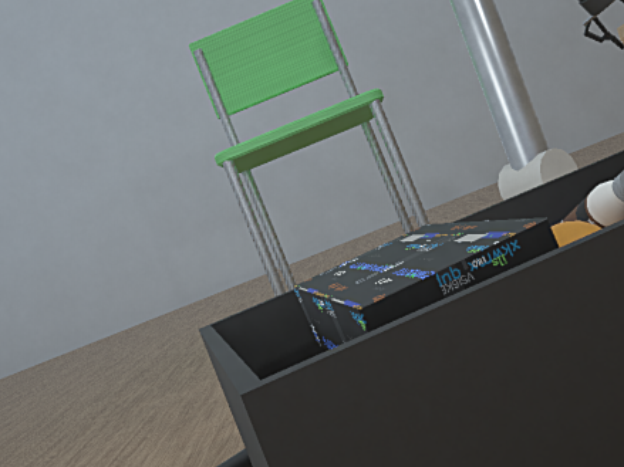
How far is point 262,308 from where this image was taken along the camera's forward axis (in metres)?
0.73

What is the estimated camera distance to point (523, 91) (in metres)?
1.19

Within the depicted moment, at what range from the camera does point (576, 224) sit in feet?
2.06

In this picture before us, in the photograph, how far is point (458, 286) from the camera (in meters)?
0.46

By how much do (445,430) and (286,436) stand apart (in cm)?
8.2

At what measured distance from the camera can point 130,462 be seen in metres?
1.01

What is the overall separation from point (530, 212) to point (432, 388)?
1.621ft

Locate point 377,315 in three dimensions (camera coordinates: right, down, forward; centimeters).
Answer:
(4.2, 5.3, 44.7)

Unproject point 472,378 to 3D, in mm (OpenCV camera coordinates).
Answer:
(82, 74, 359)

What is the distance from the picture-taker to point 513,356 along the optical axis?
14.34 inches

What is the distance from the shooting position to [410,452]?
349 millimetres

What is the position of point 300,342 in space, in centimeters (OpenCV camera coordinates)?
(-1.2, 11.6, 73.3)

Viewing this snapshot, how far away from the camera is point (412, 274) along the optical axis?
476 mm

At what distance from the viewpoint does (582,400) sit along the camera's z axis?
37.1 centimetres
